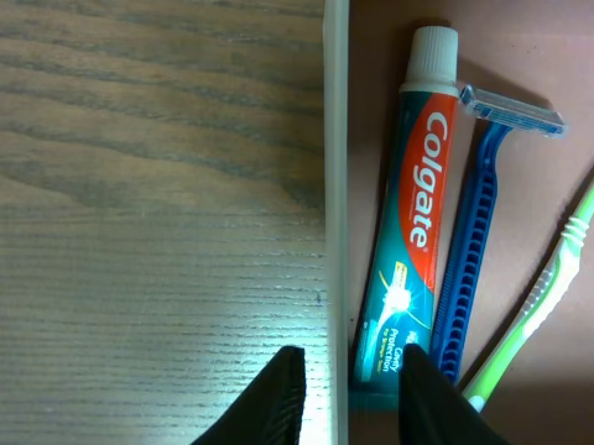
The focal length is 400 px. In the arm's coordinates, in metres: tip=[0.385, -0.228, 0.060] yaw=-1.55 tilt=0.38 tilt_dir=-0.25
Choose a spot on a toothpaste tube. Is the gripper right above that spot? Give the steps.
Toothpaste tube: pixel (401, 286)
Going straight down, the gripper lands at: (322, 290)
Gap right in the image ≈ 0.027 m
Gap up in the image ≈ 0.006 m
Image right, in the arm's axes = (cos(yaw), sin(yaw)) = (cos(-1.55), sin(-1.55)) = (0.021, -1.000)
Image up, in the arm's axes = (-sin(yaw), cos(yaw)) = (1.000, 0.021)
Move = gap right · image right + gap up · image up = 0.027 · (0.021, -1.000) + 0.006 · (1.000, 0.021) = (0.007, -0.027) m
Target = tip + move = (0.385, -0.228) + (0.007, -0.027) = (0.392, -0.255) m
Length of the move = √(0.007² + (-0.027)²) = 0.028 m
Lined up (within 0.02 m)? 0.028 ≥ 0.02, so no
